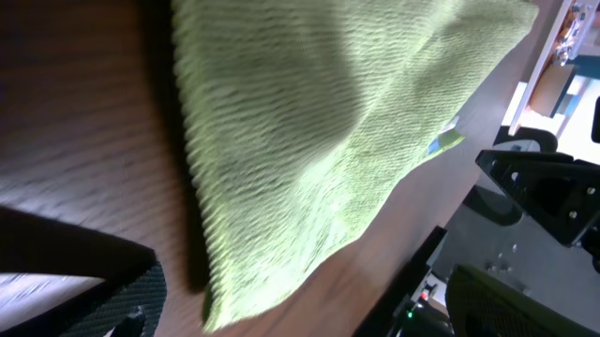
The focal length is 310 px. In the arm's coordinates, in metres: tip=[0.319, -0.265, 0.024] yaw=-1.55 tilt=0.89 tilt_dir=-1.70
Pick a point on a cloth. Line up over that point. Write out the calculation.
Cloth: at (325, 83)
Spot straight below the gripper: (225, 225)
Gap right in the picture ~ 0.040 m
Gap up in the picture ~ 0.047 m
Picture right, in the arm's axes = (cos(yaw), sin(yaw)) = (cos(-1.55), sin(-1.55)) = (0.021, -1.000)
Picture up, in the arm's axes = (-sin(yaw), cos(yaw)) = (1.000, 0.021)
Move = gap right * picture right + gap up * picture up = 0.040 * (0.021, -1.000) + 0.047 * (1.000, 0.021) = (0.048, -0.039) m
Target = tip + move = (0.319, -0.265) + (0.048, -0.039) = (0.367, -0.304) m
Distance to move = sqrt(0.048**2 + (-0.039)**2) = 0.062 m
Already lined up (within 0.02 m)? 0.062 >= 0.02, so no
